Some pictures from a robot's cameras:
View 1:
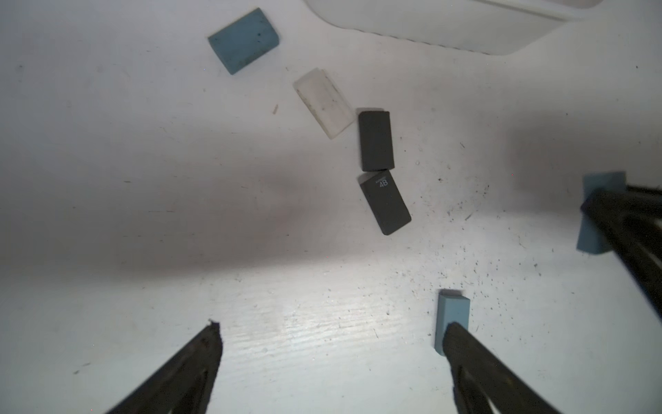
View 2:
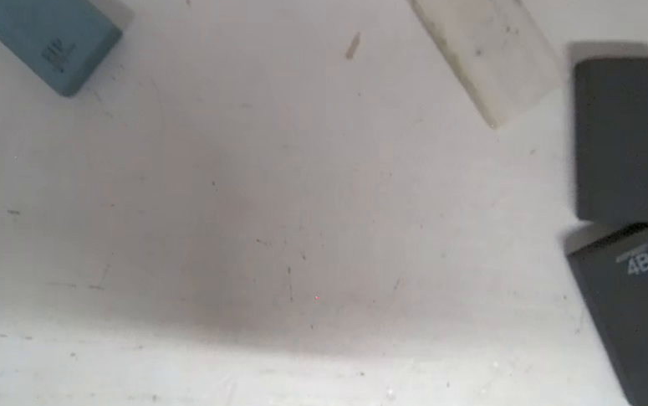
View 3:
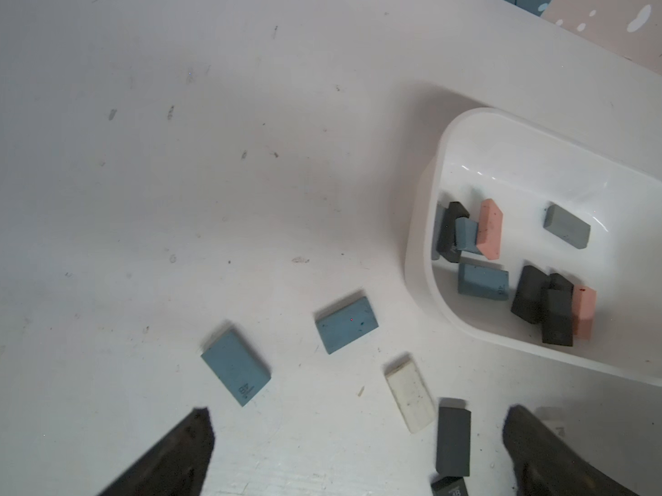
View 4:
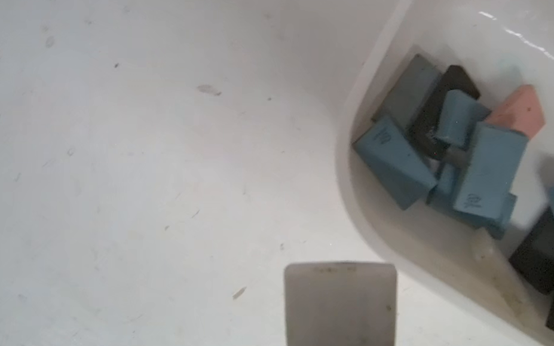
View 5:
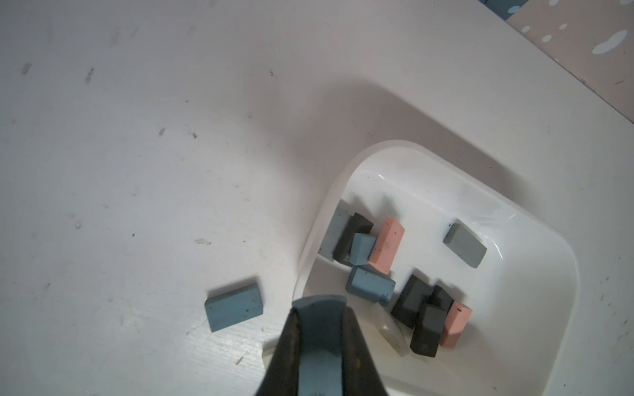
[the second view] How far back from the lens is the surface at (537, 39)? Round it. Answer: The range from the camera to the surface at (537, 39) is 16 cm.
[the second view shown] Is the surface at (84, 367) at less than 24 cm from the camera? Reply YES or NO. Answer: YES
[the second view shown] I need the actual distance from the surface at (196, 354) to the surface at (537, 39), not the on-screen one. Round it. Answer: A string stretched from the surface at (196, 354) to the surface at (537, 39) would measure 13 cm.
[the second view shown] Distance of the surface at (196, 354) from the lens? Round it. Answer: Seen from the camera, the surface at (196, 354) lies at a depth of 17 cm.
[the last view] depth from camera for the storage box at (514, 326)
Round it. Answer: The estimated depth of the storage box at (514, 326) from the camera is 22 cm.
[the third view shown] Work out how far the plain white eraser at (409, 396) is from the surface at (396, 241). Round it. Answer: The Euclidean distance from the plain white eraser at (409, 396) to the surface at (396, 241) measures 12 cm.
